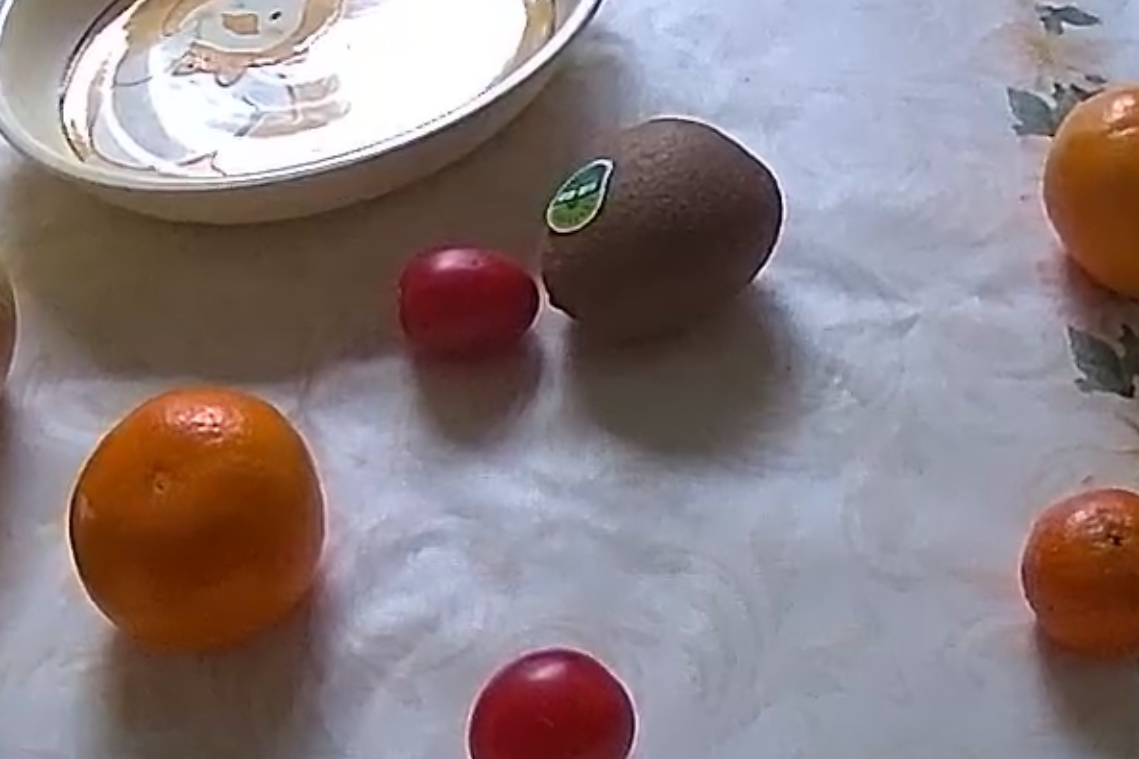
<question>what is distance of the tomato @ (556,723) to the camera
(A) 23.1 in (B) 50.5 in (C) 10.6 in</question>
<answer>C</answer>
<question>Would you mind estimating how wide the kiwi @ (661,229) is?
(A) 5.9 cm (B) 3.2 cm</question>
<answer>A</answer>
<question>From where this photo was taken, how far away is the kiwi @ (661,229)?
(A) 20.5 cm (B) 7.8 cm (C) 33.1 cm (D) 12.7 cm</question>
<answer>C</answer>
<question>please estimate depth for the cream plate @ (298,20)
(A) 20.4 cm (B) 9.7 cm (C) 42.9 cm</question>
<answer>C</answer>
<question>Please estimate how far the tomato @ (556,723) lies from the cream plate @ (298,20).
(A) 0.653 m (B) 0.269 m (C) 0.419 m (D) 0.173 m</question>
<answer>B</answer>
